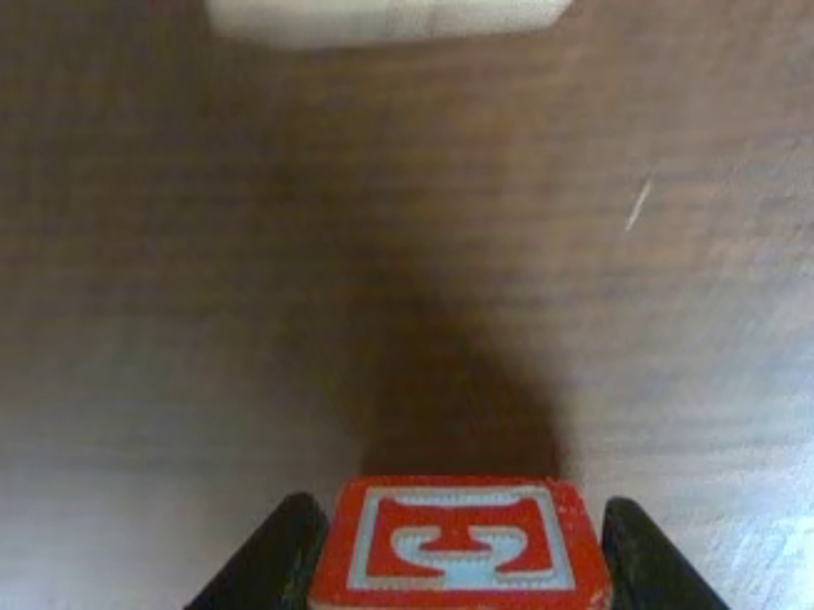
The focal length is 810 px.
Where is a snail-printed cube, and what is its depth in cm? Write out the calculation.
Location: (461, 578)
Edges: (312, 586), (608, 586)
Size in the image = 608 - 312 = 296 px
True size ≈ 2.6 cm
Depth = focal length * true size / size in the image = 810 * 2.6 / 296 = 7.1 cm
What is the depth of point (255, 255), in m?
0.097
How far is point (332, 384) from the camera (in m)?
0.100
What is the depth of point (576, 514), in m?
0.085
